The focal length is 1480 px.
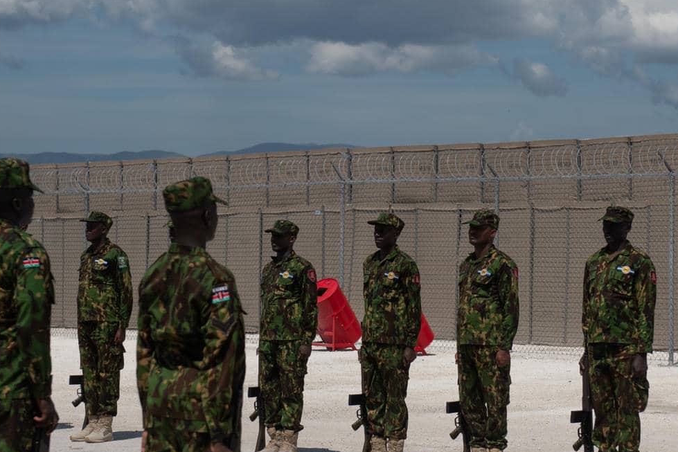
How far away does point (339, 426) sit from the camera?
1305cm

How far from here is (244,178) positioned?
2704 cm

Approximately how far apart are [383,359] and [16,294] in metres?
4.98

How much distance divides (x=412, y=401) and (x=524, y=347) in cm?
753

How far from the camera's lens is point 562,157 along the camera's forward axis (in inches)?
891

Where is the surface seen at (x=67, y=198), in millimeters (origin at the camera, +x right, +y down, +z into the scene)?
(-5587, -569, 30465)

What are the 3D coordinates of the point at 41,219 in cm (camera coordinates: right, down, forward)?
(-584, -12, 2901)

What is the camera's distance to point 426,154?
24353 millimetres

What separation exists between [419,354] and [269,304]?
409 inches

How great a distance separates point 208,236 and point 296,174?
20308 mm

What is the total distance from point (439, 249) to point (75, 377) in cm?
1206

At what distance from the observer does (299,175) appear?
25695 millimetres

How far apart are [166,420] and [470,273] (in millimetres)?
4814

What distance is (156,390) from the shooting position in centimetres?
528

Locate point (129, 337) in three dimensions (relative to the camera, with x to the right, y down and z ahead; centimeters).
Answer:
(-359, 192, 2536)

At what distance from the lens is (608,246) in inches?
374

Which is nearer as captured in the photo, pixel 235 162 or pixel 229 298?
pixel 229 298

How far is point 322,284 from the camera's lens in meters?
21.7

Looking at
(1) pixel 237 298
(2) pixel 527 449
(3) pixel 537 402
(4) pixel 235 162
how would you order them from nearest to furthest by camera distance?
(1) pixel 237 298 → (2) pixel 527 449 → (3) pixel 537 402 → (4) pixel 235 162

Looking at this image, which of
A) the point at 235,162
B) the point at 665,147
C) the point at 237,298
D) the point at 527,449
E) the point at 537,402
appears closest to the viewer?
the point at 237,298

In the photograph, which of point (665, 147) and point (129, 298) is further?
point (665, 147)

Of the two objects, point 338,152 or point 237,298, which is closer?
point 237,298

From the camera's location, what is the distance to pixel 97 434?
39.2 ft
